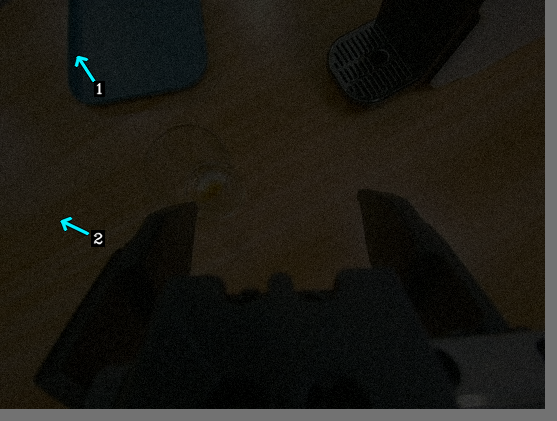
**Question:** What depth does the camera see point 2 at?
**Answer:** 0.288 m

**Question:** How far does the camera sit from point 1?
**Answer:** 0.306 m

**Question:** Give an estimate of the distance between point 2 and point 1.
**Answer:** 0.205 m

